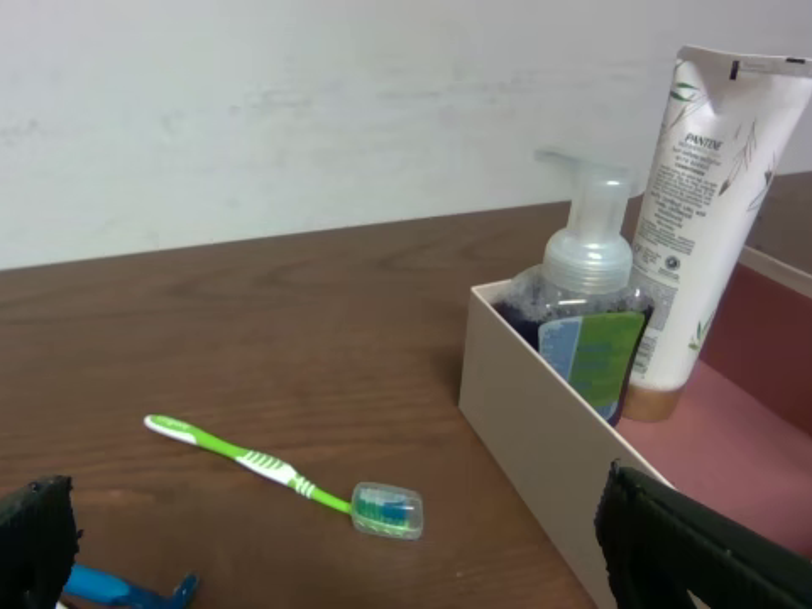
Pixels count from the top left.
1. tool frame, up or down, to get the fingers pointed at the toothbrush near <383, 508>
down
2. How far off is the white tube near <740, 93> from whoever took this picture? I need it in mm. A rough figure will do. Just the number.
253
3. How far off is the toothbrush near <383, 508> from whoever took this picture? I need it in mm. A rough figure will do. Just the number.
276
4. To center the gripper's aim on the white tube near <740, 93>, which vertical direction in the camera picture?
up
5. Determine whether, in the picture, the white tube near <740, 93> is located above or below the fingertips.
above
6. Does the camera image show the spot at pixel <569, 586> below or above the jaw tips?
below
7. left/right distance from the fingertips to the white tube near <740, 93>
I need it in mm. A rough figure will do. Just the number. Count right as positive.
193
